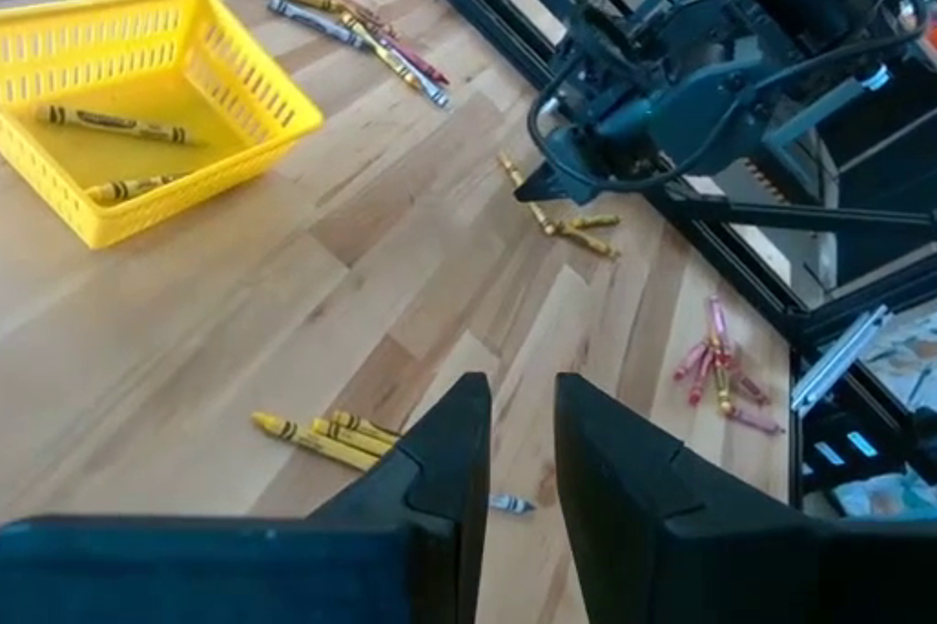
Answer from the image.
What is the depth gap between the gripper fingertips and the yellow crayon seen at <53, 114>, along the approach direction only (cm)?
23.2 centimetres
Which direction, left or right, aligns the end effector with the yellow crayon seen at <53, 114>?
left
Looking at the wrist camera feed, what's the up/down separation between the yellow crayon seen at <53, 114> and the gripper's pointing line (cm)?
up by 4.2 centimetres
